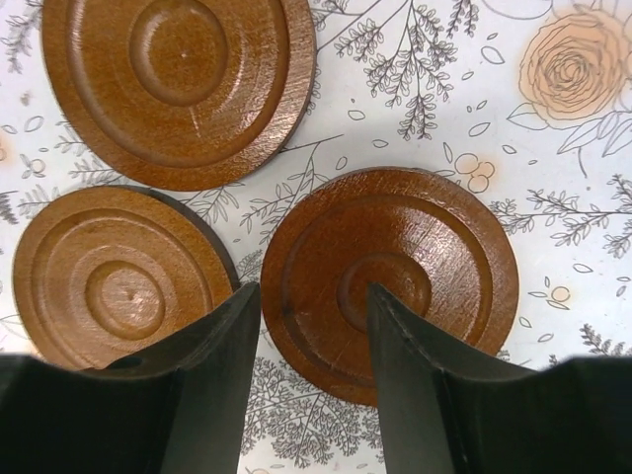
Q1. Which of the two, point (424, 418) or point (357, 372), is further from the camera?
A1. Point (357, 372)

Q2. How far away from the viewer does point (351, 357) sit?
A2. About 7.0 inches

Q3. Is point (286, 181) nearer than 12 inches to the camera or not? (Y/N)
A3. Y

